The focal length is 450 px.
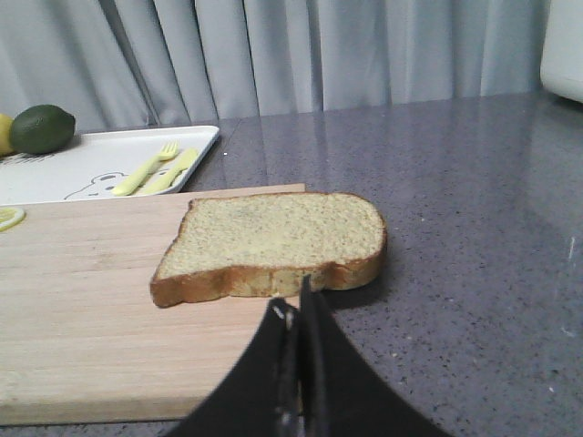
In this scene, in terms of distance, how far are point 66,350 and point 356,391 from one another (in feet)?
0.697

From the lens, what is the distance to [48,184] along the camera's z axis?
1.726ft

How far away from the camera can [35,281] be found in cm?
30.1

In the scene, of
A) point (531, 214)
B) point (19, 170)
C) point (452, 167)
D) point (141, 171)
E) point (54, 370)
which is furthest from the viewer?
point (19, 170)

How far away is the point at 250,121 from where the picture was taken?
2.434 ft

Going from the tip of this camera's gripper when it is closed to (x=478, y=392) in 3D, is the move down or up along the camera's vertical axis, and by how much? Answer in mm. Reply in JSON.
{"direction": "down", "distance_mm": 52}

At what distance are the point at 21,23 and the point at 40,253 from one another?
1.806 ft

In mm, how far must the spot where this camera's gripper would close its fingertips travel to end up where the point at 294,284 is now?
138

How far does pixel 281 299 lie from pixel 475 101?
27.29 inches

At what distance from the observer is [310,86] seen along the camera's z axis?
2.447 feet

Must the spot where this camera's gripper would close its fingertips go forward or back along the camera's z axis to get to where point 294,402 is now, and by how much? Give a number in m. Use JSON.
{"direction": "back", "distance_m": 0.031}

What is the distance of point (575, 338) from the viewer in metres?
0.230

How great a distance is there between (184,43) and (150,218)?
441 millimetres

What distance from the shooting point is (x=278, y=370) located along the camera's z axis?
0.079 meters

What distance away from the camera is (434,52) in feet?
2.318

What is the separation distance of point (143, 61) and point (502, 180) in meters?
0.574

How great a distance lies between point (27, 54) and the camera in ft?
2.410

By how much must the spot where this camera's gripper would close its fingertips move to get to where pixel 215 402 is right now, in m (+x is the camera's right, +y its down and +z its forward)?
(-0.014, -0.002, -0.047)

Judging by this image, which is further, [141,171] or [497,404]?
[141,171]

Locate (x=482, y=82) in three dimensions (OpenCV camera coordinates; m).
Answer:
(0.308, -0.200, 0.720)

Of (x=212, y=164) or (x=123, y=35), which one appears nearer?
(x=212, y=164)

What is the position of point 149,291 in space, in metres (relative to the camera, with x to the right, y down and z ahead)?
(-0.079, 0.048, 0.258)

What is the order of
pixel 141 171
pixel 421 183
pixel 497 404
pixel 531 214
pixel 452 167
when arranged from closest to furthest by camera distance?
pixel 497 404, pixel 531 214, pixel 421 183, pixel 452 167, pixel 141 171

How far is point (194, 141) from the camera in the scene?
636mm

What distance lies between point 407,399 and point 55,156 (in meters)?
0.596

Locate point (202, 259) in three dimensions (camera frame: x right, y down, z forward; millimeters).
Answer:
(-52, 31, 270)
